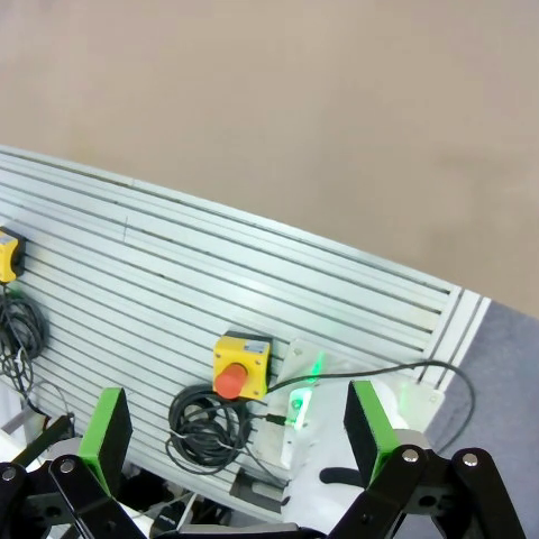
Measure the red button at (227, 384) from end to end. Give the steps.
Real size: about 4.9 cm
Endpoints: (222, 396), (238, 364)
Size in the image = sqrt((238 - 222)^2 + (396 - 364)^2) = 36 px
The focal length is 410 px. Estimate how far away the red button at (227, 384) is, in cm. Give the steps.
Distance from the camera = focal length * real size / size in the image = 410 * 4.9 / 36 = 55.8 cm
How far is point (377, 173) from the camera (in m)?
0.35
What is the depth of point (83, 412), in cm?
79.2
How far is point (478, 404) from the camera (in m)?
1.26
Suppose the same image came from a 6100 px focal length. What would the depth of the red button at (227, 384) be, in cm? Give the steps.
Distance from the camera = focal length * real size / size in the image = 6100 * 4.9 / 36 = 830.3 cm
